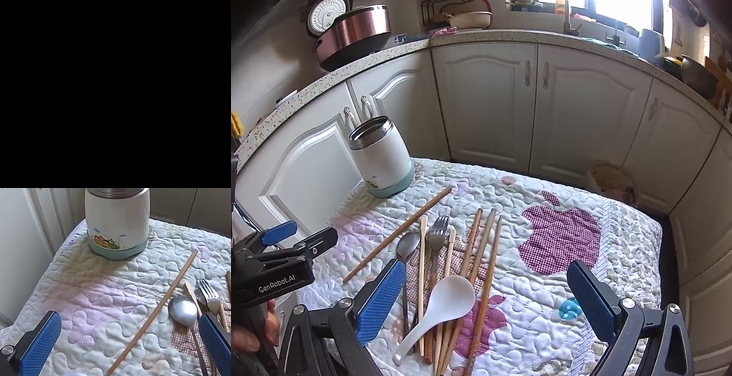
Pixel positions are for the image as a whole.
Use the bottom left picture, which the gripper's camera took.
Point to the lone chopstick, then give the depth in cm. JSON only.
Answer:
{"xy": [158, 310], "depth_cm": 23.5}

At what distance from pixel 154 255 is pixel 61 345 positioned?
200 millimetres

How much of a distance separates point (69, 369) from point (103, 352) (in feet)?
0.163

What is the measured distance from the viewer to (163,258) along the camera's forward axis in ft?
0.932

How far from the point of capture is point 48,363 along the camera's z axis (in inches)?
7.89

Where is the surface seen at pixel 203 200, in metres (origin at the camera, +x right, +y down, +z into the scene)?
(0.432, -0.399, 0.731)

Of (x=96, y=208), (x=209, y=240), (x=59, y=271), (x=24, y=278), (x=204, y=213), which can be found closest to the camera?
(x=96, y=208)

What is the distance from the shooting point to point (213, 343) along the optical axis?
0.086 meters

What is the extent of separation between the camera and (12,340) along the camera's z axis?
213 millimetres

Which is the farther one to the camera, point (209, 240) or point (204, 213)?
point (204, 213)

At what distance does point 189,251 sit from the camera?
288 millimetres

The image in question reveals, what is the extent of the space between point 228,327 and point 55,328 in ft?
0.740

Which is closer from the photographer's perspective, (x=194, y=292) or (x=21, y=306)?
(x=194, y=292)

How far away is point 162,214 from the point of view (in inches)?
35.56

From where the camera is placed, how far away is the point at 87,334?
22.1 cm

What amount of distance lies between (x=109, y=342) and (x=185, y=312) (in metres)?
0.109

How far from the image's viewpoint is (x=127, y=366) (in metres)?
0.198

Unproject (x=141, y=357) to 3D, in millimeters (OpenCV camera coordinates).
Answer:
(30, 93, 203)
